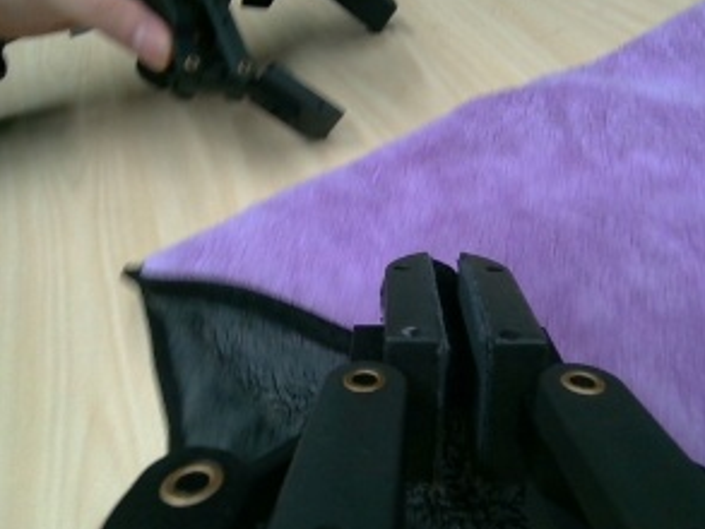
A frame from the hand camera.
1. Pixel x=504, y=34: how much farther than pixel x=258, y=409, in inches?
Pixel x=504, y=34 sits 4.0 inches further back.
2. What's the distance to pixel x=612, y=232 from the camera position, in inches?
It's 7.1 inches away.
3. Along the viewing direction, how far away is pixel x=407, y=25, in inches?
It's roughly 11.9 inches from the lens.
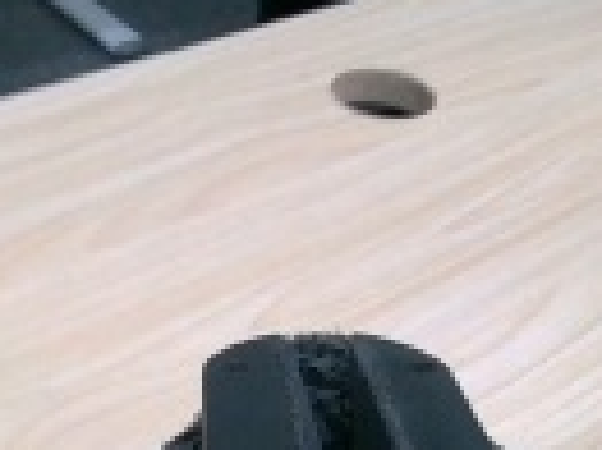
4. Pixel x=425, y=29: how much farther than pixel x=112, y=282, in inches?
Pixel x=425, y=29 sits 8.0 inches further back.
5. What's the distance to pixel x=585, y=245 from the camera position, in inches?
It's 16.1 inches away.
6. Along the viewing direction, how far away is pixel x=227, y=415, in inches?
It's roughly 3.6 inches from the lens.
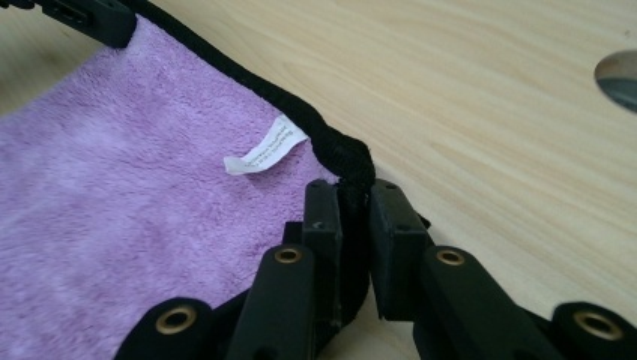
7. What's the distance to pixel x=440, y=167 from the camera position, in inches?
It's 5.7 inches away.
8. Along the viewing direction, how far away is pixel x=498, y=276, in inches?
It's roughly 4.7 inches from the lens.
